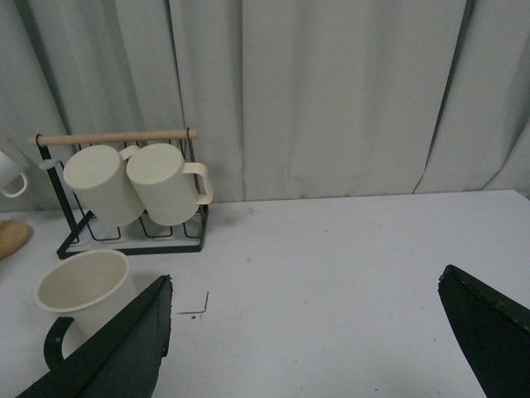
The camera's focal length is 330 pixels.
**Could you work out how far sideways the hand must move to line up with the cup near x=159, y=173?**
Estimate: 14.5 cm left.

**Still short of the cup near x=159, y=173 after the jaws advance 22 cm straight ahead?**
yes

